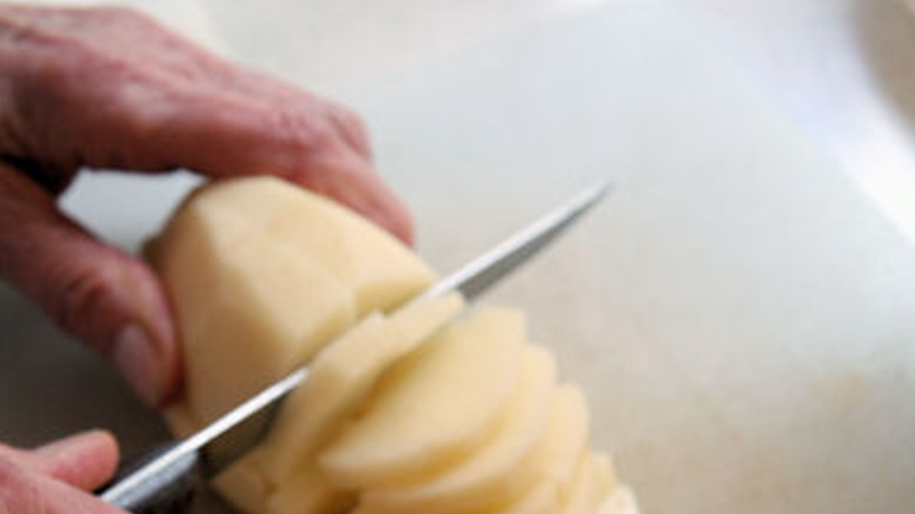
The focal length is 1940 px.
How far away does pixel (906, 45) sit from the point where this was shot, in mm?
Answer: 526
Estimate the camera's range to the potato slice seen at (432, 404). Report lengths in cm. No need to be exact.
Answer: 38
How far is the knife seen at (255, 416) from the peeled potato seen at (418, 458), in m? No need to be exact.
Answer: 0.03
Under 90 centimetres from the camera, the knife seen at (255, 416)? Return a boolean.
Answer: true
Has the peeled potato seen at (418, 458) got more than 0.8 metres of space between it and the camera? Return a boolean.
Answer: false
